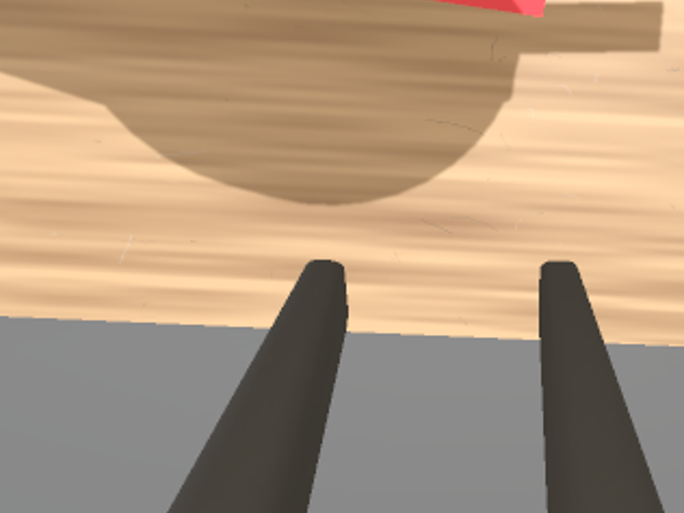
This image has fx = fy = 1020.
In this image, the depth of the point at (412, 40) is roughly 212 mm.
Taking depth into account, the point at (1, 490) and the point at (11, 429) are 25 mm apart.
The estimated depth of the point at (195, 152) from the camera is 234 mm.
